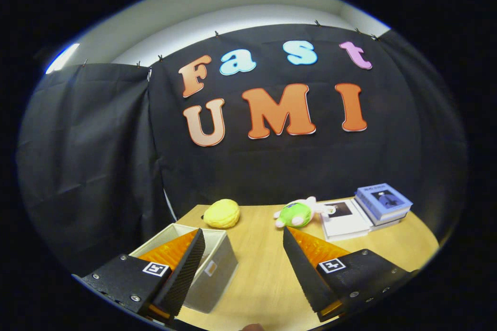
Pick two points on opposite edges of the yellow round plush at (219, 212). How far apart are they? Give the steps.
Real span ≈ 14.1 cm
Endpoints: (205, 210), (239, 215)
Span in the image = sqrt((239 - 205)^2 + (215 - 210)^2) = 34 px
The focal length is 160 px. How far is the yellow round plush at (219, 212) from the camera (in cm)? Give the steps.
Depth = focal length * real span / span in the image = 160 * 14.1 / 34 = 66.4 cm
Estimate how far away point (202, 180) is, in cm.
100.6
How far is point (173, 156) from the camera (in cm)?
104.6
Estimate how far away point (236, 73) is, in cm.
80.2
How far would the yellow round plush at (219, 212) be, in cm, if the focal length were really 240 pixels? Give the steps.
Depth = focal length * real span / span in the image = 240 * 14.1 / 34 = 99.5 cm
